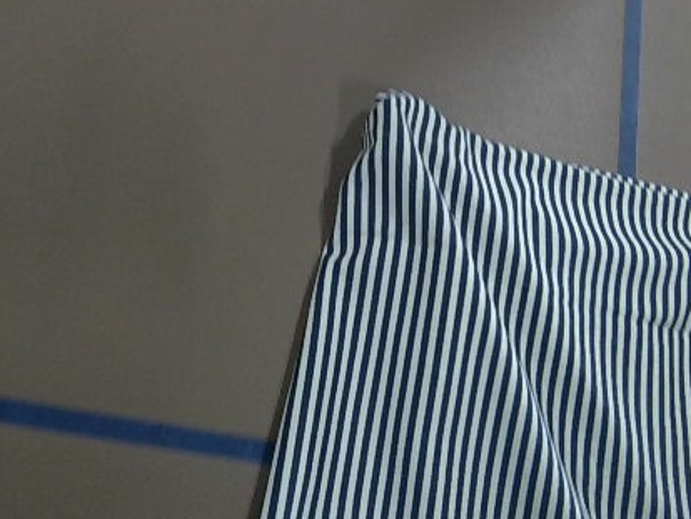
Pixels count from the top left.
[request] How far back from the lens is the spot at (184, 57)? Use cm. A rough figure will do.
[reply] 35 cm
[request] distance from camera to the spot at (45, 466)? Use cm. A rough figure will do.
[reply] 30 cm
[request] How do the spot at (306, 249) and the spot at (665, 39) compare, which is closer to the camera?
[reply] The spot at (306, 249)
[request] Estimate the camera's range to the spot at (95, 478). Use cm. A rough figure will do.
[reply] 31 cm
[request] I want to know how far the spot at (184, 57) is from the spot at (45, 466). Use cm. A rough figure will do.
[reply] 18 cm
[request] How far back from the lens is the spot at (381, 14)? Use cm. A rough figure will do.
[reply] 38 cm
[request] How far is the spot at (676, 44) from where the picture was taken? Use cm. A rough figure will do.
[reply] 42 cm
